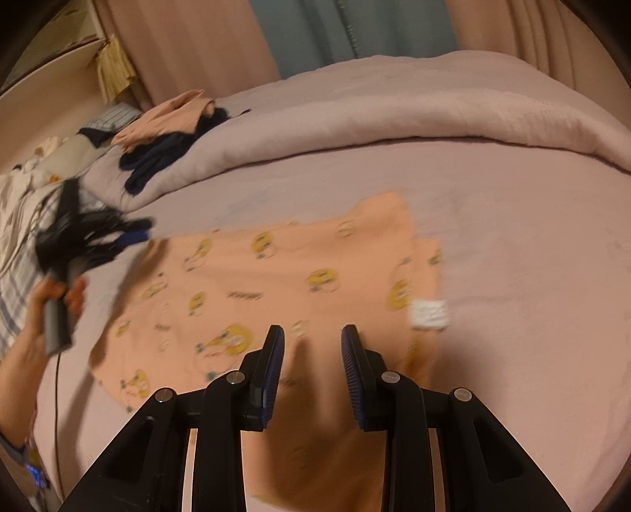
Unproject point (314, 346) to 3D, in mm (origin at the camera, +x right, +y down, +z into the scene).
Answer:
(0, 49, 150)

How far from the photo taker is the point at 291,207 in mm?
282

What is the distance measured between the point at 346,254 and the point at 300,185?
0.516ft

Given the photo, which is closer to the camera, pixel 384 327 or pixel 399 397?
pixel 399 397

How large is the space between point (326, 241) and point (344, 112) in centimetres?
22.3

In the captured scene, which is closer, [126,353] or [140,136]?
[126,353]

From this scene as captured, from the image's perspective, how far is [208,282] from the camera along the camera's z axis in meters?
0.232

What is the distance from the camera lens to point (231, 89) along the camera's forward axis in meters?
0.926

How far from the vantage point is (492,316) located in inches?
5.14

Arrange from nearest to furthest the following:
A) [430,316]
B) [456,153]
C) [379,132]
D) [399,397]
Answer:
[399,397]
[430,316]
[456,153]
[379,132]

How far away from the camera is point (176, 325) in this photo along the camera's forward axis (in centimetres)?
20.2

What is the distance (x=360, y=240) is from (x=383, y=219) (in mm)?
30

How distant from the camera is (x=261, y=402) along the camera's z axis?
2.62 inches

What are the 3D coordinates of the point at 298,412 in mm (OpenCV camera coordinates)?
(-10, 83, 124)

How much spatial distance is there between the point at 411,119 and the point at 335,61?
2.825 ft

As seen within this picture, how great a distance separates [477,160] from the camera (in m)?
0.235

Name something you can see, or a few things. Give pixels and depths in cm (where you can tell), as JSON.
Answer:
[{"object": "pale pink bedsheet", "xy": [532, 256]}, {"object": "folded-back duvet", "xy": [434, 114], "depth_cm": 25.4}, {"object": "peach garment", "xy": [275, 284], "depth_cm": 20.1}]

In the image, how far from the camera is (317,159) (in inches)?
13.55
